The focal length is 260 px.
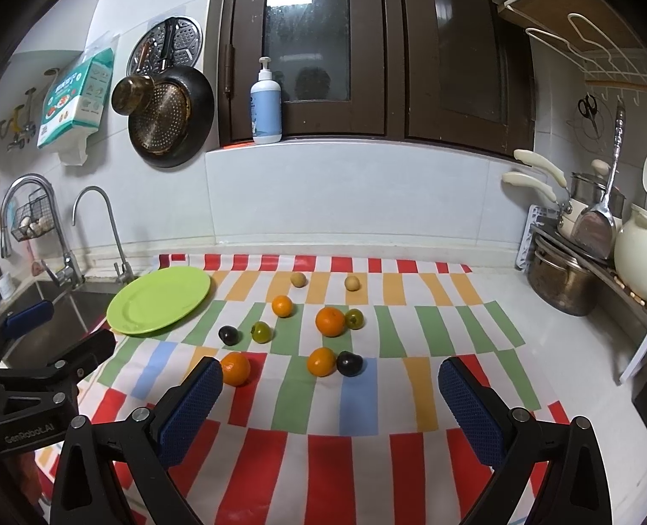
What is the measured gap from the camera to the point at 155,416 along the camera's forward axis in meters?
0.061

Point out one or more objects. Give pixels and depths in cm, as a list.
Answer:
- striped cloth [310, 417]: 23.2 cm

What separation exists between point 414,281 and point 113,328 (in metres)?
0.567

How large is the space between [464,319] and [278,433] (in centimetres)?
32.1

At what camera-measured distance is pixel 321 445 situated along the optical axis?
0.201 metres

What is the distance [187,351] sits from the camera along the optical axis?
31.2 centimetres

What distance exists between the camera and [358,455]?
0.190 metres

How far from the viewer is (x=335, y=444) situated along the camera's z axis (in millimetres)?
202

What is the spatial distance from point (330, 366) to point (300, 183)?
1.145 ft

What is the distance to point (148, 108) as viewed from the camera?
14.67 inches

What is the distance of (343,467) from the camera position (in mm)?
179

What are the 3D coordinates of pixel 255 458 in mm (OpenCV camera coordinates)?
(-65, 180, 187)

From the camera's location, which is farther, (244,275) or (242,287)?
(244,275)

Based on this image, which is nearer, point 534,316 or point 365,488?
point 365,488

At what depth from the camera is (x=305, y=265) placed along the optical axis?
20.81 inches

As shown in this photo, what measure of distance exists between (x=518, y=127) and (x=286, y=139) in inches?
22.07

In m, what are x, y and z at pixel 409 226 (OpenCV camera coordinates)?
(0.177, -0.077, 0.520)

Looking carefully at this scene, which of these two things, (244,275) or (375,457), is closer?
(375,457)
